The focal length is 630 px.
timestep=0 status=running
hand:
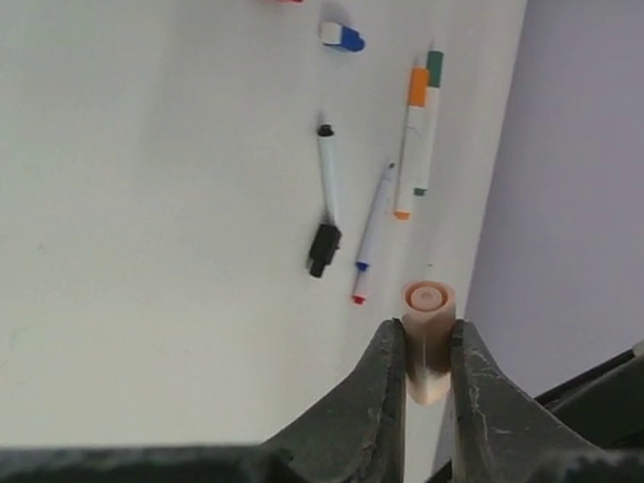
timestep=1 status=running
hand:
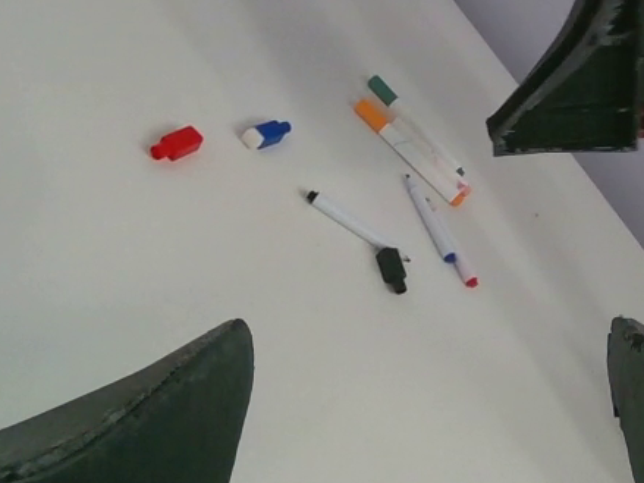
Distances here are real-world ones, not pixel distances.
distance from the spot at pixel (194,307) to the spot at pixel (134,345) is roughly 4 cm
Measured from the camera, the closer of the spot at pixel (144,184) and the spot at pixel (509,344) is the spot at pixel (144,184).
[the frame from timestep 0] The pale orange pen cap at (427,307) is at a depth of 14 cm.
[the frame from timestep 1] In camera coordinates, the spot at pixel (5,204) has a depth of 34 cm.
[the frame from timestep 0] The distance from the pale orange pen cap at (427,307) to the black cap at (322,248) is 27 cm.
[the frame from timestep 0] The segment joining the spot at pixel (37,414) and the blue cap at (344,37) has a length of 25 cm.
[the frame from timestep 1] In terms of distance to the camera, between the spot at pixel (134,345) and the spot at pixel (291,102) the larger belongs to the spot at pixel (291,102).
